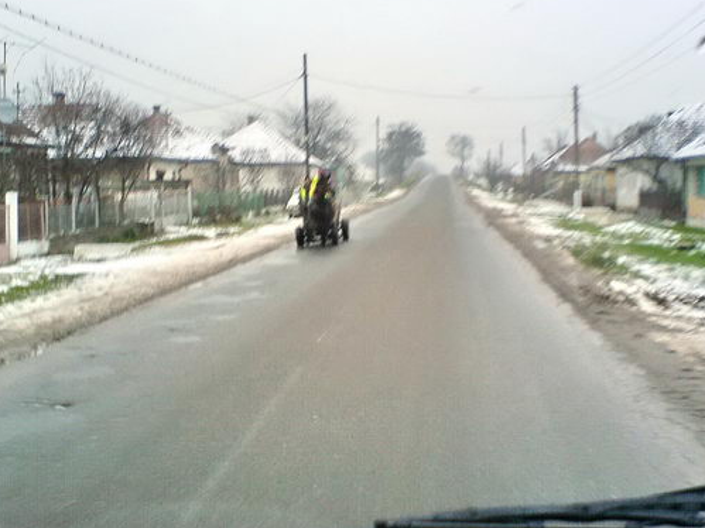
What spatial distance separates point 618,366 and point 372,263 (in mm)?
11676

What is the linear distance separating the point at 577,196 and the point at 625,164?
9.96 feet

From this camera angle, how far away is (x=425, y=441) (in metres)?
6.54

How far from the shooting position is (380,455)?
6177 millimetres

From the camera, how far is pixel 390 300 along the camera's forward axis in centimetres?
1443

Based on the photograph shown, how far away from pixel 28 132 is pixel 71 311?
744 inches

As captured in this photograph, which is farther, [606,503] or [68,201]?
[68,201]

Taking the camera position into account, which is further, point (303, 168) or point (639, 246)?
point (303, 168)

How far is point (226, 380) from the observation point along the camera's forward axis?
28.8 feet

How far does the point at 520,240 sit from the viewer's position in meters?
28.2

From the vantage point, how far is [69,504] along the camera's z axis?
5.29 metres

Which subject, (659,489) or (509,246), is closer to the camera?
(659,489)

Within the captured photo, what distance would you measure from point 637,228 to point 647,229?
3.29 feet

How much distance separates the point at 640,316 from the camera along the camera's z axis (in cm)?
1294

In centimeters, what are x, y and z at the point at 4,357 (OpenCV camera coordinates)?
(-357, 96, 1024)

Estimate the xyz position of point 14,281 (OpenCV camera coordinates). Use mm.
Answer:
(-6056, 316, 17879)

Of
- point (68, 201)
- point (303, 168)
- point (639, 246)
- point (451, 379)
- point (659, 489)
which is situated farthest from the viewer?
point (303, 168)

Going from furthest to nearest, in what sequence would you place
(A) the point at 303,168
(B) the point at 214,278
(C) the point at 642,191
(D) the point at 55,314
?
1. (A) the point at 303,168
2. (C) the point at 642,191
3. (B) the point at 214,278
4. (D) the point at 55,314

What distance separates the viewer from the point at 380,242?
2788 centimetres

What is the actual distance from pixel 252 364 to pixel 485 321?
385 centimetres

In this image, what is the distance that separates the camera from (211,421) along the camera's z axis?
7.23 m

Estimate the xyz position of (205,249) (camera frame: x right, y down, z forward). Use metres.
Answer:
(-3.94, -0.40, 26.72)

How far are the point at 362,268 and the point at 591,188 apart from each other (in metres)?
56.9
